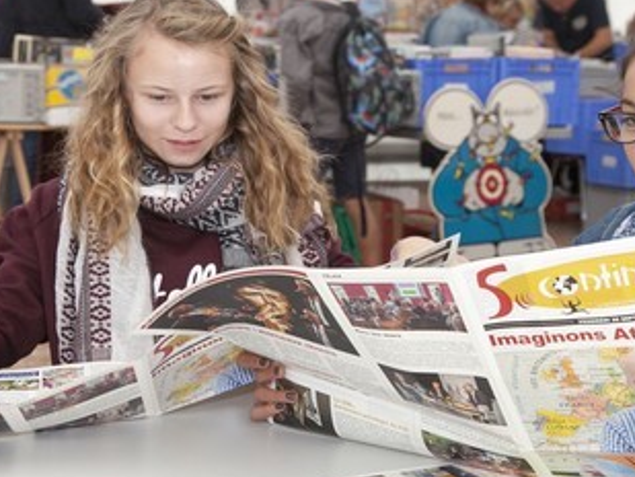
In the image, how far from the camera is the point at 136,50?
1670mm

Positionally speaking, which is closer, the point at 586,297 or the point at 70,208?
the point at 586,297

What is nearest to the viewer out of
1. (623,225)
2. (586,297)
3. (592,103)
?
(586,297)

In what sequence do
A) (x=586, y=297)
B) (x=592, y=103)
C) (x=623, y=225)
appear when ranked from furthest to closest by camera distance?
(x=592, y=103) > (x=623, y=225) > (x=586, y=297)

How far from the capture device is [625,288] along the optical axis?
39.1 inches

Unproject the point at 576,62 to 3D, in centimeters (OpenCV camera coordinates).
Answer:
(112, -76, 578)

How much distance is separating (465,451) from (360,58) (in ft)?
13.1

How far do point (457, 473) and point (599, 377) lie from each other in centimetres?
19

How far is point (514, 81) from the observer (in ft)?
15.0

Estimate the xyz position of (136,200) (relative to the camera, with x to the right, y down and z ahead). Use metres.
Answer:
(-0.23, -0.05, 1.66)

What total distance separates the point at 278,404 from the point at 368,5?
8367 mm

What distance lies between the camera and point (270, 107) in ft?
5.73

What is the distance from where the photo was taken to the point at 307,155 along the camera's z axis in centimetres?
177

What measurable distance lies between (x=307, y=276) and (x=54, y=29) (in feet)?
15.6

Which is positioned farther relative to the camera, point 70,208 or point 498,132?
point 498,132

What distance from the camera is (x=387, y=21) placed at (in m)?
9.55

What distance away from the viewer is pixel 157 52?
5.41ft

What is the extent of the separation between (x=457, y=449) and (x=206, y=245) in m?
0.67

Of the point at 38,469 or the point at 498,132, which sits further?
the point at 498,132

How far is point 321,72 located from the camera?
5.11 metres

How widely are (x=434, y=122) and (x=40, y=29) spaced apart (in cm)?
206

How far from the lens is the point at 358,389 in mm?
1228

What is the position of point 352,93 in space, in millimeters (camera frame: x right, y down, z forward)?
(133, -551, 5069)
